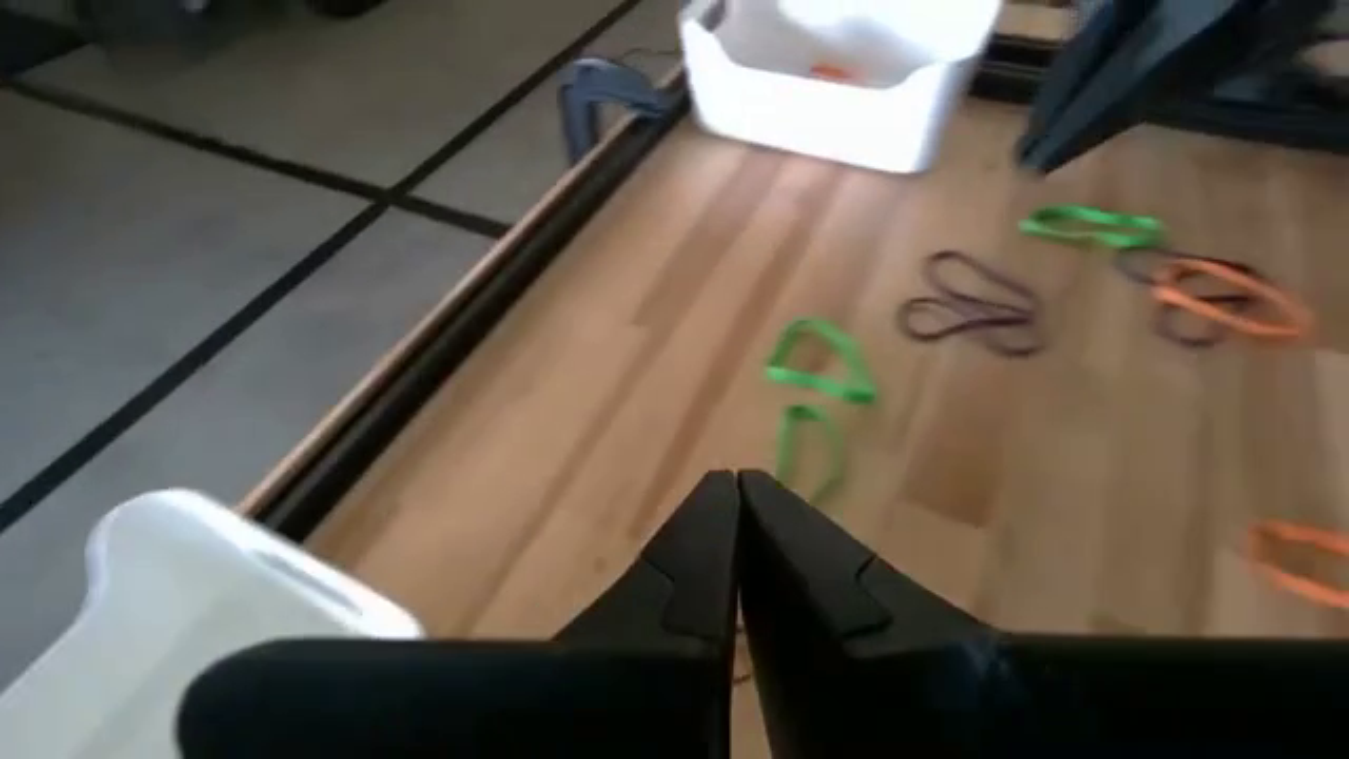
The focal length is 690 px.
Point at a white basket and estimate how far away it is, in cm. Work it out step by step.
Position in the image: (865, 119)
Endpoints: (690, 86), (966, 86)
Apparent span = 966 - 690 = 276 px
Actual span ~ 18.3 cm
Distance = focal length * actual span / apparent span = 690 * 18.3 / 276 = 45.8 cm
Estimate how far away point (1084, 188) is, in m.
0.444
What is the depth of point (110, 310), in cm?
173.4
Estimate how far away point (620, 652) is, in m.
0.035
